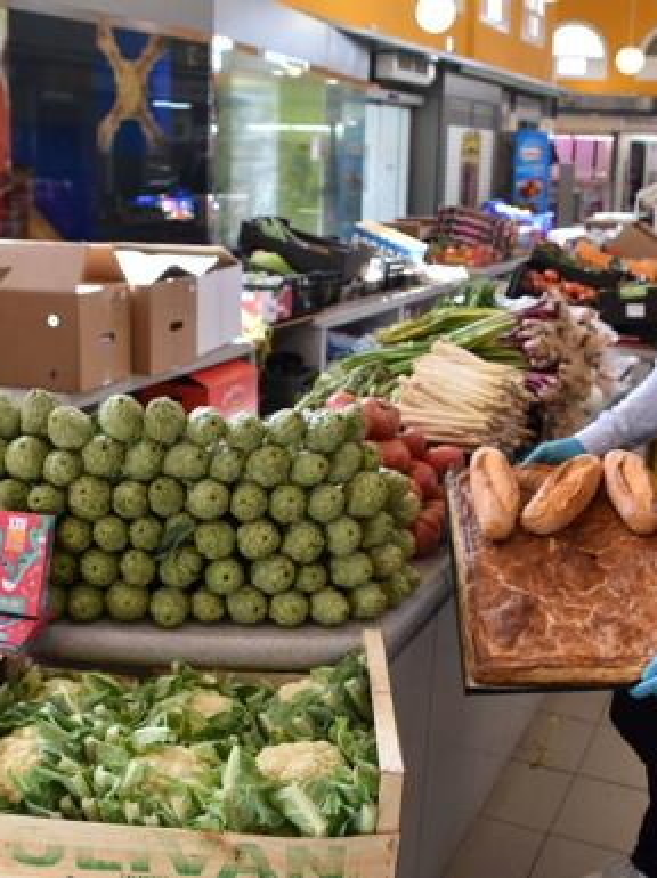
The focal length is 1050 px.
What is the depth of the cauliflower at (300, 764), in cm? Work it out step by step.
Endpoints: (255, 767), (343, 755)
Real size: about 14.5 cm
Apparent size = sqrt((343 - 255)^2 + (767 - 755)^2) = 89 px
Depth = focal length * real size / apparent size = 1050 * 14.5 / 89 = 171.1 cm
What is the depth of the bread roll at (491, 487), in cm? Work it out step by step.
Endpoints: (492, 446), (497, 541)
Real size: about 20.1 cm
Apparent size = sqrt((497 - 492)^2 + (541 - 446)^2) = 95 px
Depth = focal length * real size / apparent size = 1050 * 20.1 / 95 = 222.2 cm
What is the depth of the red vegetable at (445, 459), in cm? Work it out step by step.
Endpoints: (425, 458), (466, 458)
Real size: about 11.0 cm
Apparent size = 466 - 425 = 41 px
Depth = focal length * real size / apparent size = 1050 * 11.0 / 41 = 281.7 cm
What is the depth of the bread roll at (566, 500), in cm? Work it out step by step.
Endpoints: (599, 457), (528, 532)
Real size: about 21.3 cm
Apparent size = sqrt((599 - 528)^2 + (532 - 457)^2) = 103 px
Depth = focal length * real size / apparent size = 1050 * 21.3 / 103 = 217.1 cm
